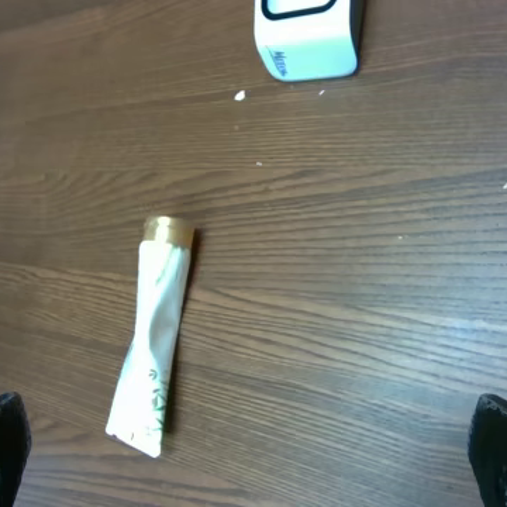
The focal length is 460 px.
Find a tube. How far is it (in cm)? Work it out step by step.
Position in the image: (164, 252)
Edges: (132, 445), (168, 217)
Size in pixels = √((168 − 132)² + (445 − 217)²) = 231 px
Actual size ≈ 20.9 cm
Distance from the camera = focal length × actual size / size in pixels = 460 × 20.9 / 231 = 41.6 cm
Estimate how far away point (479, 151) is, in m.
0.360
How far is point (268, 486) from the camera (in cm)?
36.7
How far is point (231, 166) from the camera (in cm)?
46.5
